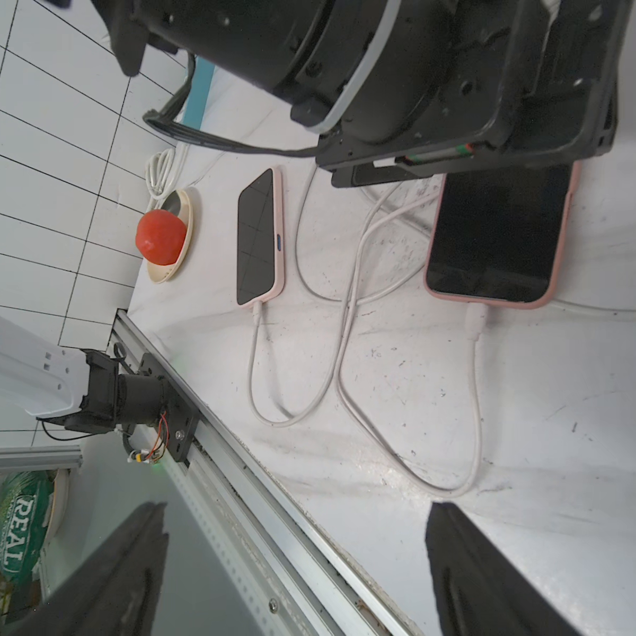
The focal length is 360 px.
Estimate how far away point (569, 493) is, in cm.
18.5
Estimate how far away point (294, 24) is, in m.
0.129
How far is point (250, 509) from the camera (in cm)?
35.9
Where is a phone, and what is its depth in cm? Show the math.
Pixel: (503, 210)
Endpoints: (437, 215), (563, 241)
Apparent span = sqrt((563 - 437)**2 + (241 - 215)**2) = 129 px
Physical span ~ 7.6 cm
Depth = focal length * physical span / apparent span = 360 * 7.6 / 129 = 21.2 cm
